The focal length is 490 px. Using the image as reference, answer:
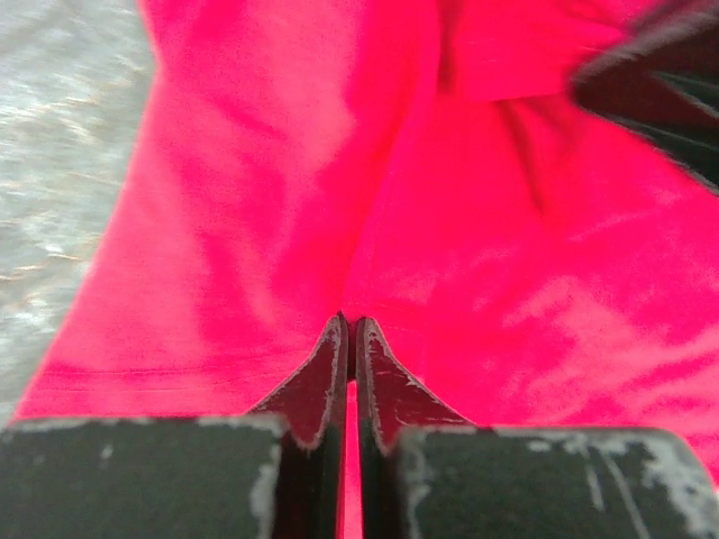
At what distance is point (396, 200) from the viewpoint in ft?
0.612

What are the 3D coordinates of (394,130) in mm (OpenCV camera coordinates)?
(13, -52, 184)

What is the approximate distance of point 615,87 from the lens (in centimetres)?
15.1

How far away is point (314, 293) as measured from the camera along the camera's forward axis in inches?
7.29

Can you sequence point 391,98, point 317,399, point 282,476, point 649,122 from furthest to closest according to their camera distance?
point 391,98 > point 649,122 > point 317,399 > point 282,476

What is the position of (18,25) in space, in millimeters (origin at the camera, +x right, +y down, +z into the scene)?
(-134, -96, 189)

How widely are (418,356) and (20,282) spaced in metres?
0.161

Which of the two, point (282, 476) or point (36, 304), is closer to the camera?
point (282, 476)

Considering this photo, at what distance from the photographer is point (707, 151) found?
140 mm

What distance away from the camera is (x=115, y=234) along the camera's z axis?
7.52 inches

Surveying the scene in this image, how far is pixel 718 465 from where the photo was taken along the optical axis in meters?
0.201

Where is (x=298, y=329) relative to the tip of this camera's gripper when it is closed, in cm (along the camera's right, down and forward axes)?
(-2.2, 0.4, 3.5)

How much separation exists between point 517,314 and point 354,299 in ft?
0.213

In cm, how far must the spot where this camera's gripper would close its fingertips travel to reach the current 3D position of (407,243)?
5.2

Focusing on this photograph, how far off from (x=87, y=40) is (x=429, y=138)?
0.140m

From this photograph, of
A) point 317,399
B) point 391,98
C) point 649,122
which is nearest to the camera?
point 317,399

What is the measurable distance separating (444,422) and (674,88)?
0.122 meters

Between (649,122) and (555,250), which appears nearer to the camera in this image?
(649,122)

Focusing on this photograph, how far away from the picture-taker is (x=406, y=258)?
18.8 cm

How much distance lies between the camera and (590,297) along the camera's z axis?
0.193 m

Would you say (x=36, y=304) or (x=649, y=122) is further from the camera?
(x=36, y=304)

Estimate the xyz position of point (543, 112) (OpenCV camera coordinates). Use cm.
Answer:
(7.2, -6.1, 18.8)

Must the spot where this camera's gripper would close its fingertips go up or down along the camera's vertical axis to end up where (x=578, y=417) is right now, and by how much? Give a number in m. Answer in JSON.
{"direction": "down", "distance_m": 0.041}

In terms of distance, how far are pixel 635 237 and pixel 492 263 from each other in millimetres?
59

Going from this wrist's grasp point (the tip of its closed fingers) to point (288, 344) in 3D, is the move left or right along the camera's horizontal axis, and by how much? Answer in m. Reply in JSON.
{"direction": "left", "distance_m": 0.025}

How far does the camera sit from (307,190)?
18.1cm

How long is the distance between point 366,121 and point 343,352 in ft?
0.333
